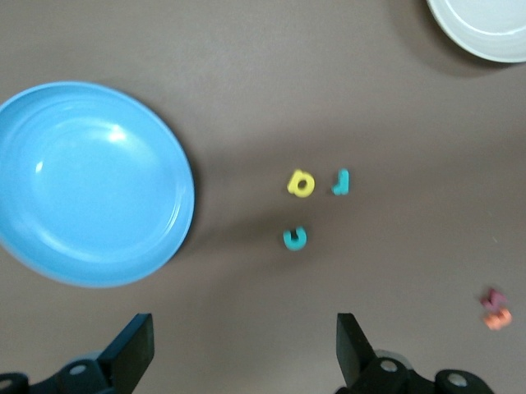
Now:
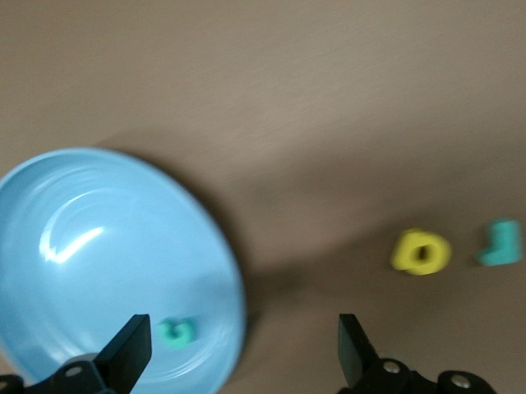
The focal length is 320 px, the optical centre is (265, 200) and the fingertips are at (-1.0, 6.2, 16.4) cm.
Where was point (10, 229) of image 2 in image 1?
[5, 140]
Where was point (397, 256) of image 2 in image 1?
[290, 185]
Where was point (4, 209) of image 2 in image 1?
[2, 123]
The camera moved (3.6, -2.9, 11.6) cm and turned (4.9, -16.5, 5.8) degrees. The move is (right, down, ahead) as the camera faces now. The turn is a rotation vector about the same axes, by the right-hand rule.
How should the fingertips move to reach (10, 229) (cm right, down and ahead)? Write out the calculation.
In image 1: (5, 140)
Lens distortion: small
Without the rotation = (5, 140) rotated by (-4.9, 16.5, -5.8) degrees = (131, 193)
Disparity in x = 131 - 10 = 121 px
Pixels from centre = 131 - 265 = -134 px
Depth = (focal length * move right - pixels from centre * move ahead) / disparity = (320 * 3.6 - (-134) * 11.6) / 121 = (1152 - (-1554.4)) / 121 = 2706.4 / 121 = 22.4 cm
Right of the camera ~ -18.1 cm
Down from the camera ~ 2.0 cm
Offset = (right, down, depth) - fingertips = (-18.1, 2.0, 22.4) - (-1.0, 6.2, 16.4) = (-17.1, -4.2, 6.0) cm
If I closed now, would that point be between the fingertips? no
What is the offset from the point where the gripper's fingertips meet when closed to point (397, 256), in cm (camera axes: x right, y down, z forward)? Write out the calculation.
In image 1: (290, 185)
Lens distortion: small
Without the rotation = (290, 185) rotated by (-4.9, 16.5, -5.8) degrees = (387, 205)
Disparity in y = 205 - 256 = -51 px
Pixels from centre = 205 - 200 = 5 px
Depth = (focal length * move down - pixels from centre * move ahead) / disparity = (320 * (-2.9) - 5 * 11.6) / (-51) = (-928 - 58) / (-51) = -986 / (-51) = 19.3 cm
Right of the camera = (x - centre x) * depth / focal length = (397 - 265) * 19.3 / 320 = 8.0 cm
Down from the camera = (y - centre y) * depth / focal length = (256 - 200) * 19.3 / 320 = 3.4 cm
Offset = (right, down, depth) - fingertips = (8.0, 3.4, 19.3) - (-1.0, 6.2, 16.4) = (9.0, -2.8, 2.9) cm
If I closed now, would that point be between the fingertips? no
